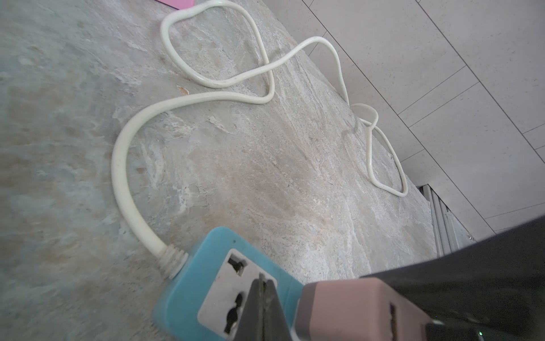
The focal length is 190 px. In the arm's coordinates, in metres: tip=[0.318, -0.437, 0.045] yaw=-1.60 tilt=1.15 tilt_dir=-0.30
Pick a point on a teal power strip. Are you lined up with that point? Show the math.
Teal power strip: at (178, 304)
Going straight down, the gripper lands at: (236, 293)
Gap right in the image ≈ -0.037 m
Gap up in the image ≈ -0.007 m
Image right, in the arm's axes = (cos(yaw), sin(yaw)) = (cos(-1.60), sin(-1.60)) = (-0.029, -1.000)
Image up, in the arm's axes = (-sin(yaw), cos(yaw)) = (1.000, -0.029)
Move = gap right * image right + gap up * image up = -0.037 * (-0.029, -1.000) + (-0.007) * (1.000, -0.029) = (-0.006, 0.037) m
Target = tip + move = (0.318, -0.437) + (-0.006, 0.037) = (0.312, -0.400) m
Length of the move = sqrt((-0.006)^2 + 0.037^2) = 0.037 m
Lined up (within 0.02 m)? 0.037 >= 0.02, so no
